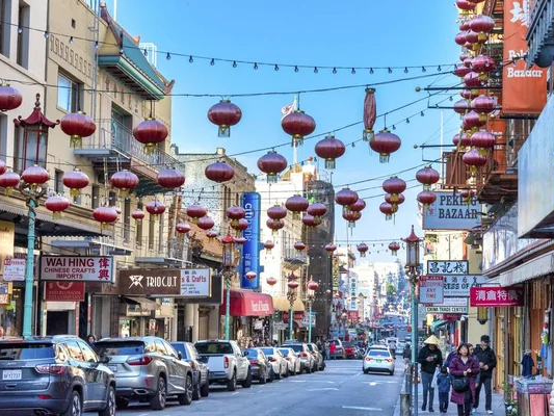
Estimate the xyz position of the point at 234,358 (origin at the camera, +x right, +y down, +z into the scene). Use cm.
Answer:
(-138, 485, 3394)

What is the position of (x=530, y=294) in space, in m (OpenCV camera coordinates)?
(6.72, 2.30, 27.83)

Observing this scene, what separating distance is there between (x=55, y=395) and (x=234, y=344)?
56.7 ft

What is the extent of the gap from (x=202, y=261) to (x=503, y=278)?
106ft

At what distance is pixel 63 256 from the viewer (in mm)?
30716

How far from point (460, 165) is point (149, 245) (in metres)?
19.4

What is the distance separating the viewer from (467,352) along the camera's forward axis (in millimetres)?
21596

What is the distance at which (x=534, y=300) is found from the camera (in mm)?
26706

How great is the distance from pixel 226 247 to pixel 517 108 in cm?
2787

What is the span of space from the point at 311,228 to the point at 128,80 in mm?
15860

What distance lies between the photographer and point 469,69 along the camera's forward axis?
71.4 ft

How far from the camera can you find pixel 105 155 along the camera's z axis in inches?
1473

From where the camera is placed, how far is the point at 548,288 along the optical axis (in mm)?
24050

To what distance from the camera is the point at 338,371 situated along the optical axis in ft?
185

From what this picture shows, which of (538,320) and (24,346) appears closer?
(24,346)

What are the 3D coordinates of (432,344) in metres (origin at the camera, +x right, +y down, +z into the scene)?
(3.77, 3.31, 25.41)

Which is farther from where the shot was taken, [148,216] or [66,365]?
[148,216]

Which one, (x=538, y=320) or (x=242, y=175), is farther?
(x=242, y=175)

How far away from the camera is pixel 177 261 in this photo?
1871 inches

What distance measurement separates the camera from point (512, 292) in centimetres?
2882

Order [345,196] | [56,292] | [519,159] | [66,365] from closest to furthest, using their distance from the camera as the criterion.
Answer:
[519,159] < [66,365] < [345,196] < [56,292]

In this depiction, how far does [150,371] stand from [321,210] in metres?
5.88

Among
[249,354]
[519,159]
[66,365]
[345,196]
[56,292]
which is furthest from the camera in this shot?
[249,354]
